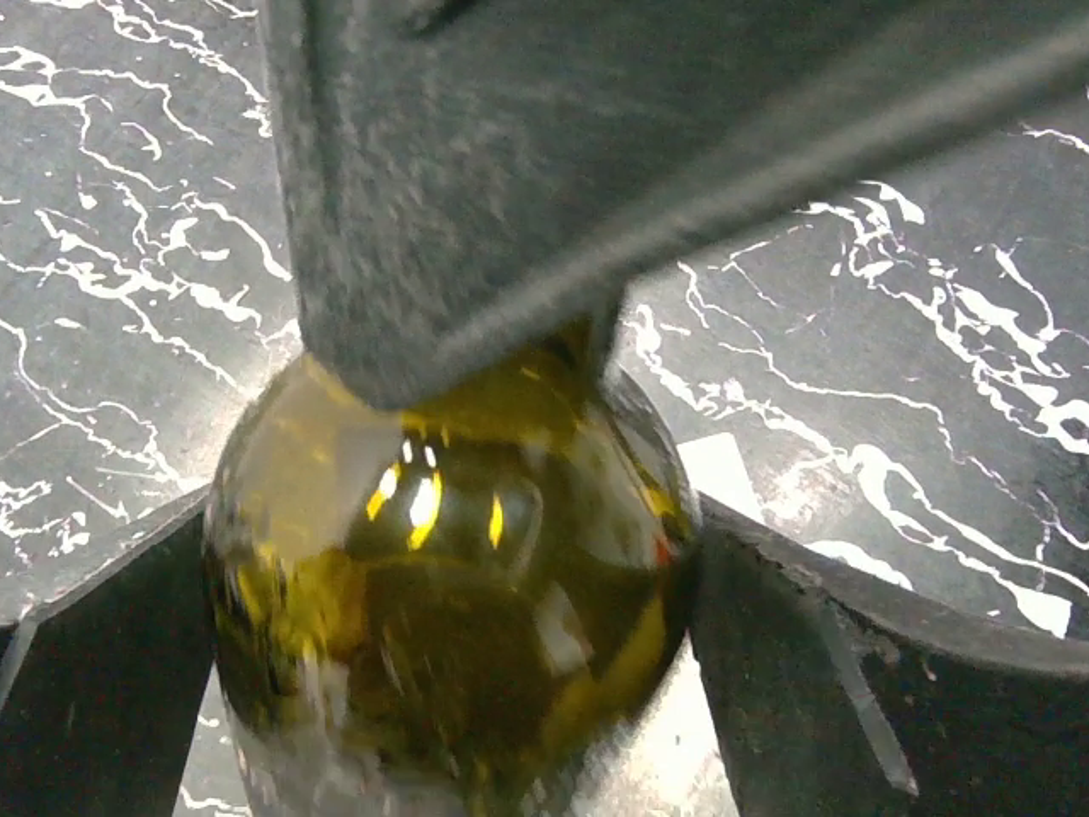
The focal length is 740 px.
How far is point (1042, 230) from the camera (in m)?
0.310
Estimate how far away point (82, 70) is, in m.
0.353
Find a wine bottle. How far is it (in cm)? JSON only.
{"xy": [444, 596], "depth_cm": 9.6}
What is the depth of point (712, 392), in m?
0.295
